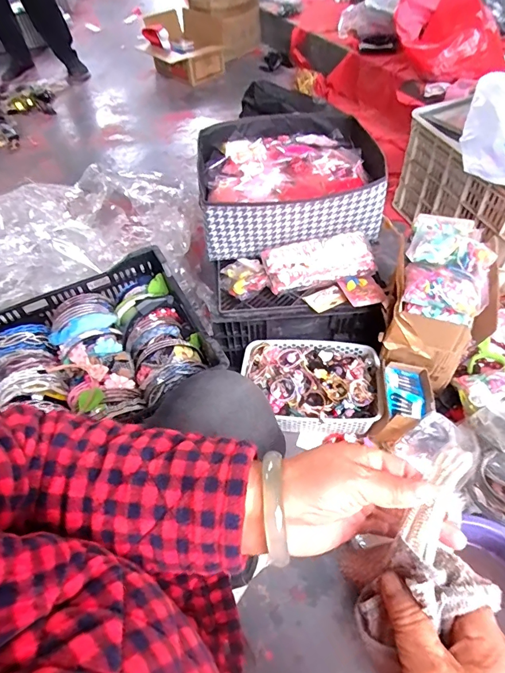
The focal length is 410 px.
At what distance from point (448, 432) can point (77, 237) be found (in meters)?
0.961

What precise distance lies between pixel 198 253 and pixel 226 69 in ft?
4.810

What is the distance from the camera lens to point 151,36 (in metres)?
2.112

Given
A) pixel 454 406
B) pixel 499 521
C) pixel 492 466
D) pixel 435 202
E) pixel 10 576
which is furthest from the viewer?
pixel 435 202

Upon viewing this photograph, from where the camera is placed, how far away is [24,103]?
7.536 feet

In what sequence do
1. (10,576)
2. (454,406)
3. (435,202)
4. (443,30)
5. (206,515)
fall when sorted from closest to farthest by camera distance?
(10,576) < (206,515) < (454,406) < (435,202) < (443,30)

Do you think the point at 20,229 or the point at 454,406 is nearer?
the point at 454,406

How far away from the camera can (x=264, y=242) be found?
0.938 meters

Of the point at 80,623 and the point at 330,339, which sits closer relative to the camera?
the point at 80,623

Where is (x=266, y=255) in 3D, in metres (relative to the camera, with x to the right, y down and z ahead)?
(0.031, -0.176, 0.899)

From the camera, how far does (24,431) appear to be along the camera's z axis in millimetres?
310

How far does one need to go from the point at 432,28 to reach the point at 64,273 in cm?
153.3

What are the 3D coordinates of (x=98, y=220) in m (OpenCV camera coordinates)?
(-0.474, -0.357, 1.271)

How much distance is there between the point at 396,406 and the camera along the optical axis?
2.699 ft

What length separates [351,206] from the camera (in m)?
0.878

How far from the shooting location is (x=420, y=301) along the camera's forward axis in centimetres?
77.3

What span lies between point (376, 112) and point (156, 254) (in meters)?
1.380

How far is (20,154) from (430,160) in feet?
5.484

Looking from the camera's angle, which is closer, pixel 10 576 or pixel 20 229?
pixel 10 576

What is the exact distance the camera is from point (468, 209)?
1102mm

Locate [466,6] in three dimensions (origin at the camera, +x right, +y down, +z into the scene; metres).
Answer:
(0.741, -1.145, 1.426)

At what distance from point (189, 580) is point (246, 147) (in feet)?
2.927

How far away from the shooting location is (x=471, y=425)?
0.827 m
